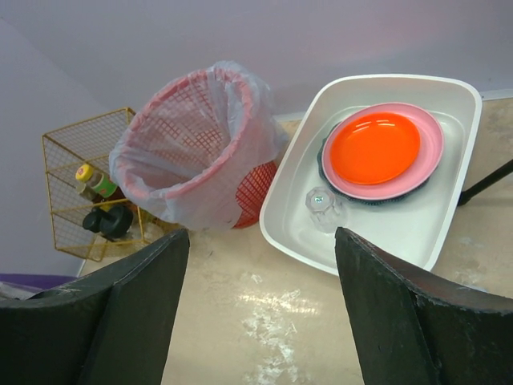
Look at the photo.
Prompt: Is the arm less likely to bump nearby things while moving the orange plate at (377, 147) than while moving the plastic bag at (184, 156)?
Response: yes

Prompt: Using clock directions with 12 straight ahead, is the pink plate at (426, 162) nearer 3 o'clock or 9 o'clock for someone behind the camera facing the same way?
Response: 3 o'clock

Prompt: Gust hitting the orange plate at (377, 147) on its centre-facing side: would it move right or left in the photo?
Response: right

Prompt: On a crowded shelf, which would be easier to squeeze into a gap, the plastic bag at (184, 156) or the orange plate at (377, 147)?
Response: the orange plate

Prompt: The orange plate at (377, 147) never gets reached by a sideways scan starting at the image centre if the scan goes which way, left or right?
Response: left

